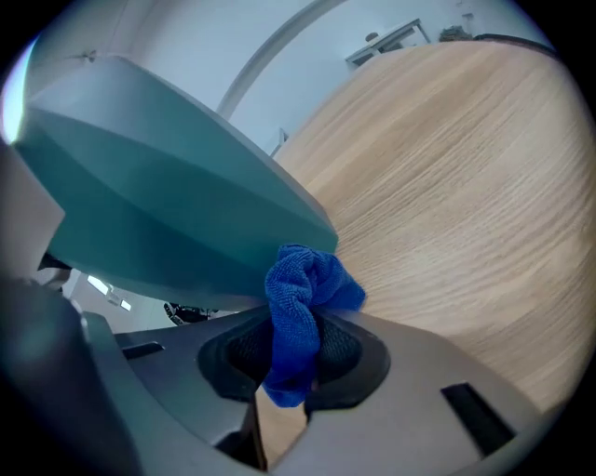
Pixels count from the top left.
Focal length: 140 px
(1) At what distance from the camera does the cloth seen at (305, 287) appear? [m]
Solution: 0.087 m
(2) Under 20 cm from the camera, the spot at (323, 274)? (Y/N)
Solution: Y
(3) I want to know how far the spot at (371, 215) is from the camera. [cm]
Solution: 13.2 cm
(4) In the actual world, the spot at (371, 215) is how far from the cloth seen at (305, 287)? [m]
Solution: 0.099 m
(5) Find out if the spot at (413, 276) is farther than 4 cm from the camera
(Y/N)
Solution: Y
